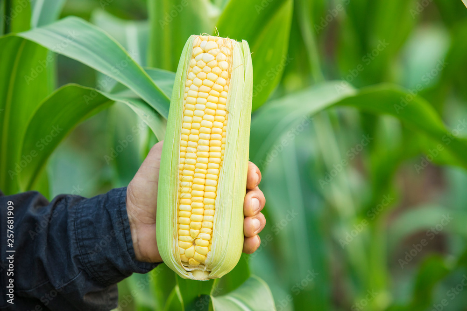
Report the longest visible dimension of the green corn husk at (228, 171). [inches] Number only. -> 7.8
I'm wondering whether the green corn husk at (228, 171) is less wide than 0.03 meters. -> No
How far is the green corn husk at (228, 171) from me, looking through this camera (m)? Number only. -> 0.410
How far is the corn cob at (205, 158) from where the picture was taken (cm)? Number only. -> 41.1
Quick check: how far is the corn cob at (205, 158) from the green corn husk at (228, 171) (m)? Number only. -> 0.021
